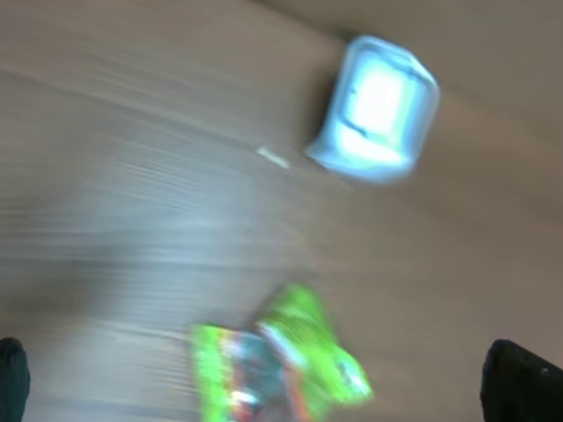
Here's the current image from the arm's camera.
Between the surface at <22, 366> and the surface at <104, 153>, the lens is nearest to the surface at <22, 366>.
In this image, the depth of the surface at <197, 30> is roughly 18 inches.
The range from the camera to the surface at <228, 2> is 19 inches.
